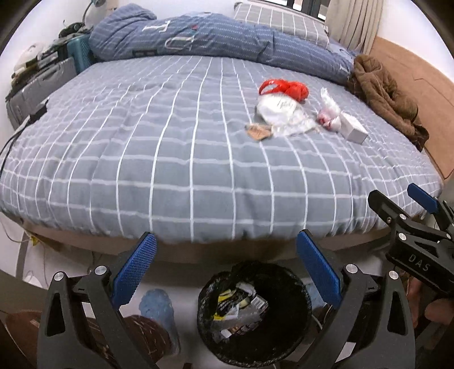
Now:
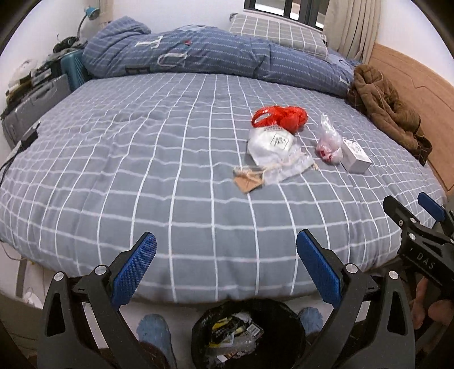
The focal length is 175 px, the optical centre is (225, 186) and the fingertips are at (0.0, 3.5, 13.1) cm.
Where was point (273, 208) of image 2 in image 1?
[283, 154]
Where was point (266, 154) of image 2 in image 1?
[273, 114]
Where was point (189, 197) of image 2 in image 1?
[208, 142]
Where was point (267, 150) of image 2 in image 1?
[274, 111]
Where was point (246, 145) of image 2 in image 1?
[255, 108]
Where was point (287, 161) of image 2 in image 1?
[291, 121]
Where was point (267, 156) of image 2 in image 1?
[274, 116]
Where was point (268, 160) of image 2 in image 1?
[275, 119]
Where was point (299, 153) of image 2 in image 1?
[302, 116]
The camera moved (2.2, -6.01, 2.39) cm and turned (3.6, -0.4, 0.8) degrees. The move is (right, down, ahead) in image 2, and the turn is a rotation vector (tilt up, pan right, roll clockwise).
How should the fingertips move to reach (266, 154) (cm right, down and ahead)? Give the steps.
Match in image 1: (273, 114)
Lens distortion: too large to triangulate
Depth by eye: about 26.3 cm
Right of the camera: about 6.4 cm
Down from the camera: about -4.9 cm
Offset = (right, down, depth) - fingertips = (6.4, -4.9, 26.3) - (0.0, 3.5, 13.1) = (6.4, -8.4, 13.2) cm
If I closed now, would that point be between the fingertips? no
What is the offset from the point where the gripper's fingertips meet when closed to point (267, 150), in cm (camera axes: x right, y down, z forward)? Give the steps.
Match in image 1: (274, 111)
Lens distortion: too large to triangulate
Depth by eye: about 26.6 cm
Right of the camera: about 6.6 cm
Down from the camera: about -5.6 cm
Offset = (right, down, depth) - fingertips = (6.6, -5.6, 26.6) - (0.0, 3.5, 13.1) = (6.6, -9.1, 13.5) cm
If I closed now, would that point be between the fingertips? no
